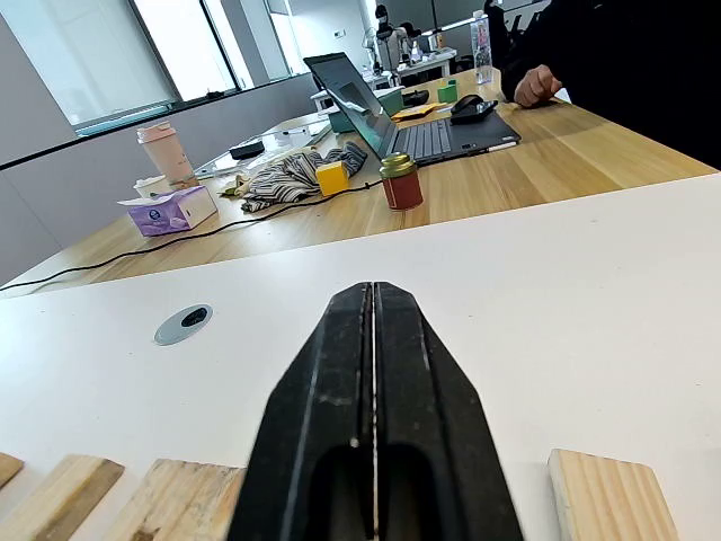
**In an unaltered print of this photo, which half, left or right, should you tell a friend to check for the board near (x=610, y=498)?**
Right

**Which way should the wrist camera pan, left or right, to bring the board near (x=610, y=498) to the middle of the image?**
Right

